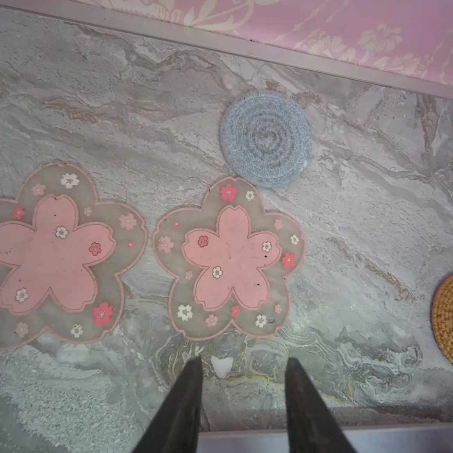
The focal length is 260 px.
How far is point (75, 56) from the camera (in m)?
0.267
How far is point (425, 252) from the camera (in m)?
0.314
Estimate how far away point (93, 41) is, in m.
0.273
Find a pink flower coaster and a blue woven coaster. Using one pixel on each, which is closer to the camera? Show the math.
Pink flower coaster: at (47, 247), depth ≈ 23.3 cm
Blue woven coaster: at (266, 129), depth ≈ 29.0 cm
Comparison: 23.3 < 29.0
Closer to the camera: pink flower coaster
